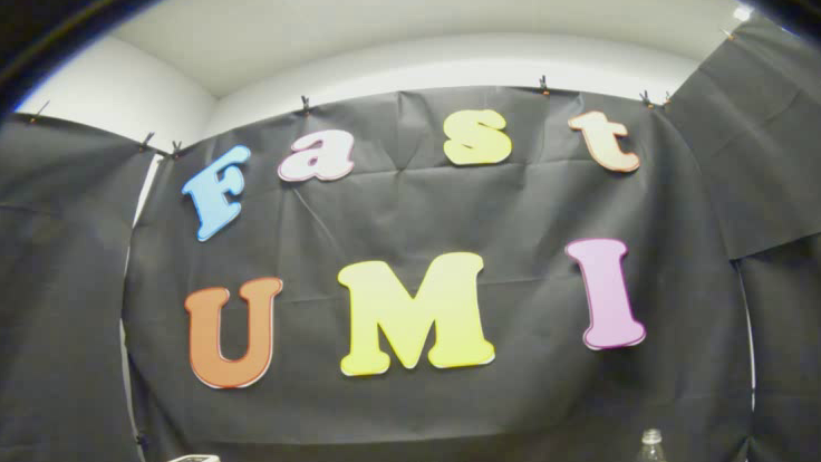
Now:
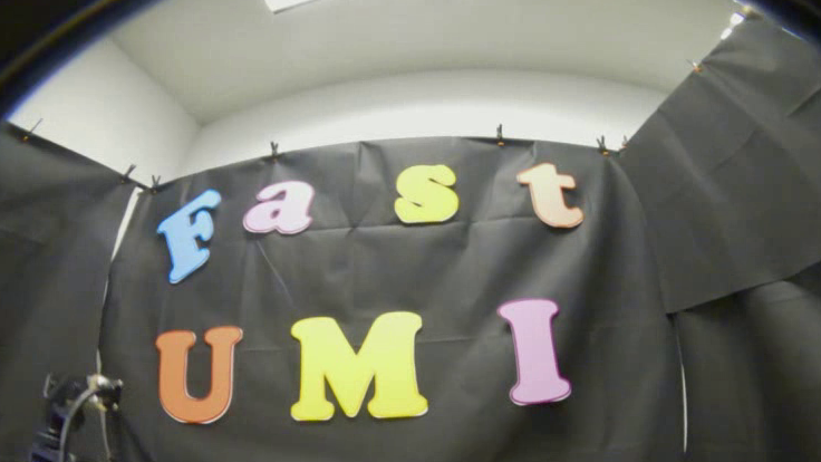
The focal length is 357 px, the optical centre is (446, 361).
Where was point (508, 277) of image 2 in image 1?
[570, 217]
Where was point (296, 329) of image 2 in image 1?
[343, 275]
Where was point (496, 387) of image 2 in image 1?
[569, 330]
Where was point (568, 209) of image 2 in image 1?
[624, 154]
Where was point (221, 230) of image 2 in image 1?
[253, 183]
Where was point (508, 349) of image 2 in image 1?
[578, 290]
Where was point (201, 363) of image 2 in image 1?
[236, 320]
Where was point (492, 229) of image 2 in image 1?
[549, 170]
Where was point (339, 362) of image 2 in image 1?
[394, 308]
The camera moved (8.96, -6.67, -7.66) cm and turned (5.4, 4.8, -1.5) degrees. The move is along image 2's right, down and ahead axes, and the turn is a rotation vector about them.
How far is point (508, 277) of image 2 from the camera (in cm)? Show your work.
In image 1: (570, 217)
Lens distortion: too large to triangulate
Depth ≈ 93.8 cm
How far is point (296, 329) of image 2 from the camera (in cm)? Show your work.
In image 1: (343, 275)
Lens distortion: too large to triangulate
Depth ≈ 90.3 cm
